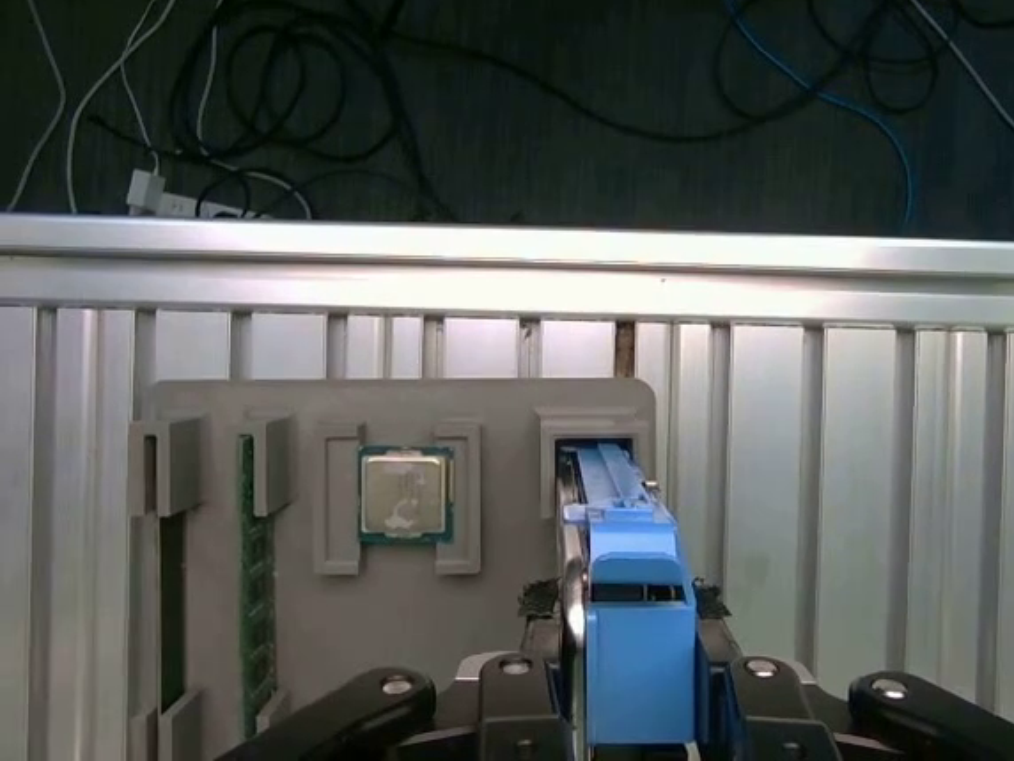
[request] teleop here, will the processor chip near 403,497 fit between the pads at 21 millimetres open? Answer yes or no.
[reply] no
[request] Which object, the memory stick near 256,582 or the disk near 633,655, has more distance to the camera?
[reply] The memory stick is farther.
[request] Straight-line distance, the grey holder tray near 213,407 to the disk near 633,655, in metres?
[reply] About 0.219 metres, straight-line.
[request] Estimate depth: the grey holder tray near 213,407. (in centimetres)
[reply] About 28.0 centimetres from the camera.
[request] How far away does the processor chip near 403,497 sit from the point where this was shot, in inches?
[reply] The camera is 10.6 inches from the processor chip near 403,497.
